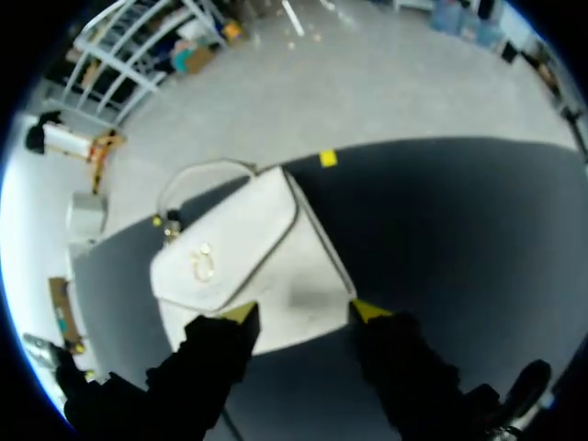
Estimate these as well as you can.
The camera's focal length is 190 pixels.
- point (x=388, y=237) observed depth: 6.7 inches
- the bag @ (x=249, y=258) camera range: 5.3 inches
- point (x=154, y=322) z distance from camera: 9.4 inches
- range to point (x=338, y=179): 7.4 inches
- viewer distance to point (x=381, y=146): 7.0 inches
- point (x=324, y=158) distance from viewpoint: 7.5 inches
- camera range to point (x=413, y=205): 6.6 inches
